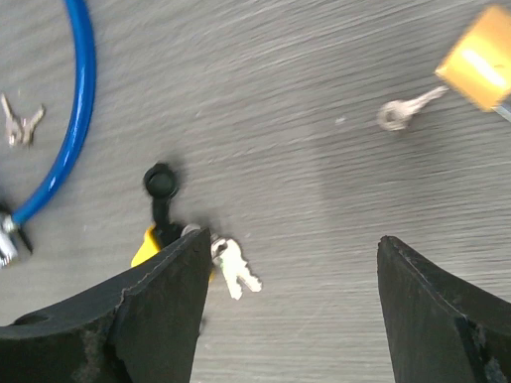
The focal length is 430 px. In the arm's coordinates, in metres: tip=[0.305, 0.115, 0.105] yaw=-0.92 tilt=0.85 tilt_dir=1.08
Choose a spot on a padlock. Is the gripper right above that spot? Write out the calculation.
Padlock: at (492, 59)
Where the gripper would land: (367, 206)
Gap right in the image: about 0.060 m
Gap up in the image: about 0.072 m
Image right, in the arm's axes = (cos(yaw), sin(yaw)) = (cos(-0.92), sin(-0.92)) = (0.606, -0.796)
Image up, in the arm's axes = (-sin(yaw), cos(yaw)) = (0.796, 0.606)
Move = gap right * image right + gap up * image up = 0.060 * (0.606, -0.796) + 0.072 * (0.796, 0.606) = (0.094, -0.004) m
New position = tip + move = (0.305, 0.115) + (0.094, -0.004) = (0.399, 0.111) m
Distance to move = sqrt(0.094^2 + (-0.004)^2) = 0.094 m
Lined up (within 0.02 m)? 0.094 >= 0.02, so no
